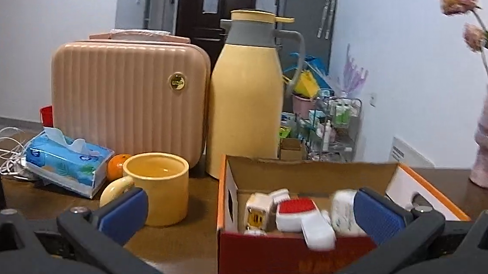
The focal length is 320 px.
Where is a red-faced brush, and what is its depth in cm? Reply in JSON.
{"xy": [294, 214], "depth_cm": 37.2}
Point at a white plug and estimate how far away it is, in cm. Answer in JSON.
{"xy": [258, 212], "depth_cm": 42.6}
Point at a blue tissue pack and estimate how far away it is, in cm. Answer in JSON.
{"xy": [68, 162], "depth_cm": 44.2}
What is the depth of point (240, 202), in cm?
51.2
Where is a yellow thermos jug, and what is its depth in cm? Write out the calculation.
Pixel: (247, 99)
Edge pixels: (210, 89), (282, 101)
Span in pixels = sqrt((282 - 210)**2 + (101 - 89)**2) = 73 px
Real span ~ 13.5 cm
Depth = focal length * real span / span in pixels = 320 * 13.5 / 73 = 59.2 cm
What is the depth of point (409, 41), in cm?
153.5
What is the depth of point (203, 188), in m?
0.56
